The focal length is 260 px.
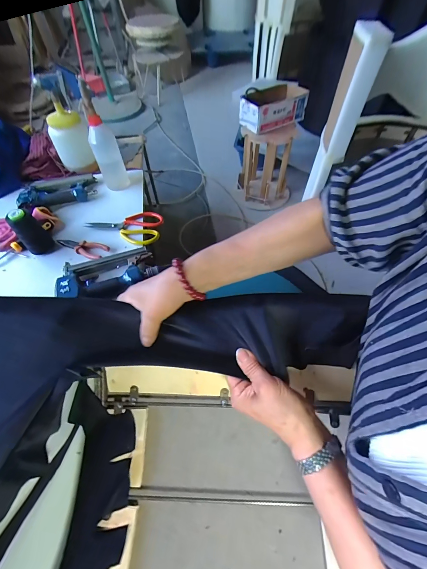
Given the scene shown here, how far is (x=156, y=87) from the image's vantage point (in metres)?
1.374

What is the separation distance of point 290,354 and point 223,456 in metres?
0.179

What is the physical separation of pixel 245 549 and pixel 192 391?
0.665 feet

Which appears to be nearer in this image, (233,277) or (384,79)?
(233,277)

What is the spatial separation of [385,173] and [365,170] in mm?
35

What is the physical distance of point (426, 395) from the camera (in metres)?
0.165

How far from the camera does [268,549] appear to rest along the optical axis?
1.099 feet

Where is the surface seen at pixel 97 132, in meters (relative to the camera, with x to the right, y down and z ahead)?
(-0.265, -0.346, 0.601)

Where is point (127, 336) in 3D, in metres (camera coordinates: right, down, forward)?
(-0.110, 0.066, 0.337)

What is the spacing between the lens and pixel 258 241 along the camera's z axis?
31.5cm

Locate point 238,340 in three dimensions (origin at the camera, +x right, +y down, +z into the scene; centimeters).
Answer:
(3.1, 7.0, 32.4)

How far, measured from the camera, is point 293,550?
0.331m

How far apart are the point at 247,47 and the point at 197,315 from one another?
4.963ft

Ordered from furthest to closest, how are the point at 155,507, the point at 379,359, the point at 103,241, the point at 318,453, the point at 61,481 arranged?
the point at 103,241 > the point at 61,481 > the point at 155,507 > the point at 318,453 > the point at 379,359

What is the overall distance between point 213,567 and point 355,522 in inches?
8.44

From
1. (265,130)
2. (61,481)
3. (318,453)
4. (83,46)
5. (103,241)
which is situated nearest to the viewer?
(318,453)

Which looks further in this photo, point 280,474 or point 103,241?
point 103,241

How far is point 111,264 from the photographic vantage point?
1.918ft

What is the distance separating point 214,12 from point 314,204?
1.564 meters

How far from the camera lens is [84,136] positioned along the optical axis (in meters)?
0.674

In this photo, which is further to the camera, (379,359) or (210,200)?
(210,200)

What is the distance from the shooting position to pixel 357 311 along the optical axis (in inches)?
12.67

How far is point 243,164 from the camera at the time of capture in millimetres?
1303
